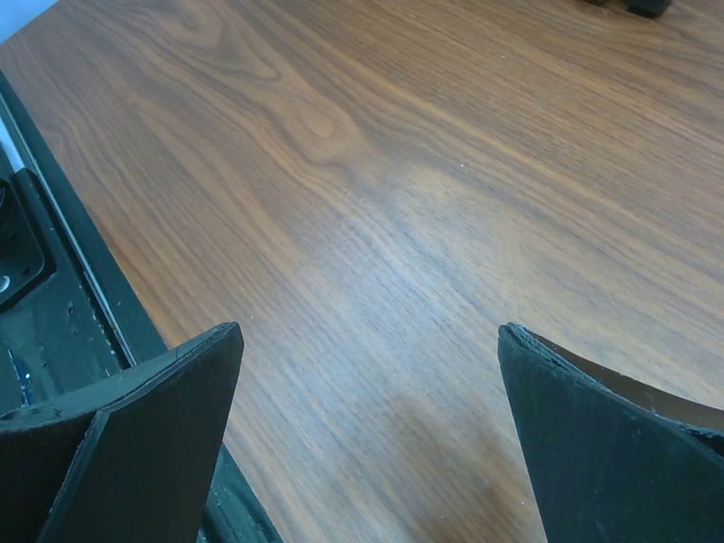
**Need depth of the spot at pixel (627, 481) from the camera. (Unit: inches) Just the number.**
2.9

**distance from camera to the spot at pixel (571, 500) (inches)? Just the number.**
3.7

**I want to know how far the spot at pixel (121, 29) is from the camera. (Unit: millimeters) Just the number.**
438

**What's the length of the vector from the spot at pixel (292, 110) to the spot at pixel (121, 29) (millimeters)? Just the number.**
250

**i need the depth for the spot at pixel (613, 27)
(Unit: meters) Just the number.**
0.289

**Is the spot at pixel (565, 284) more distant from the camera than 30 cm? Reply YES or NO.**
NO

